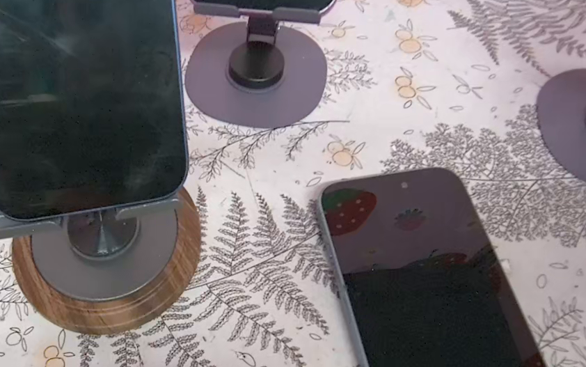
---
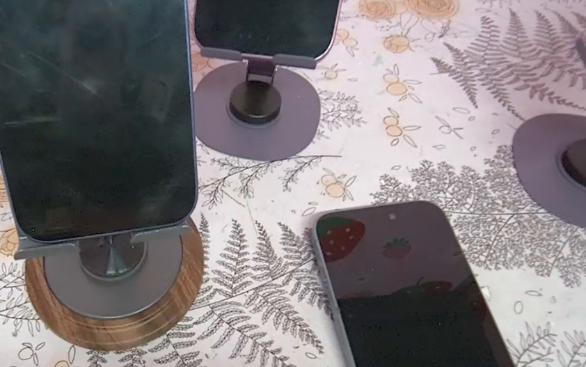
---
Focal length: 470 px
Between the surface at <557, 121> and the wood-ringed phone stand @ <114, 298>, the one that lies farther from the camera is the surface at <557, 121>.
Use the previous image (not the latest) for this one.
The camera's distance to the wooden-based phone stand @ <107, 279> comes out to 198 mm.
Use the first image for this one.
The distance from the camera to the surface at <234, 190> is 251 mm.
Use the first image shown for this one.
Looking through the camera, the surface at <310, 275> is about 228 mm away.
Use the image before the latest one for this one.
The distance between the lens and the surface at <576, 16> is 361 mm.
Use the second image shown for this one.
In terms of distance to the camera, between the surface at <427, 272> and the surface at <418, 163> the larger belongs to the surface at <418, 163>.
